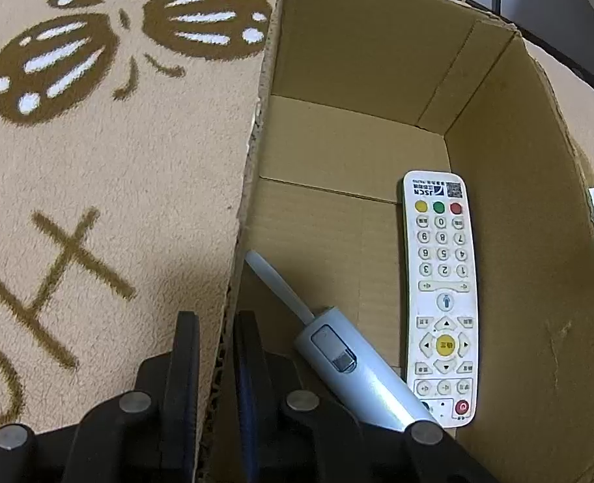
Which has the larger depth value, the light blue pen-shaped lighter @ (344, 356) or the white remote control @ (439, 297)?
The white remote control is farther.

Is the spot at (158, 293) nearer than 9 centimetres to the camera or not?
No

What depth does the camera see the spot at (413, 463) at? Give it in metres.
About 0.066 metres from the camera.

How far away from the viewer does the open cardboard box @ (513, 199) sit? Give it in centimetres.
19.3 centimetres.

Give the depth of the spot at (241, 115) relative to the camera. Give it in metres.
0.253 metres, roughly.

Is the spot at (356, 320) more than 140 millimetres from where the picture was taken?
Yes

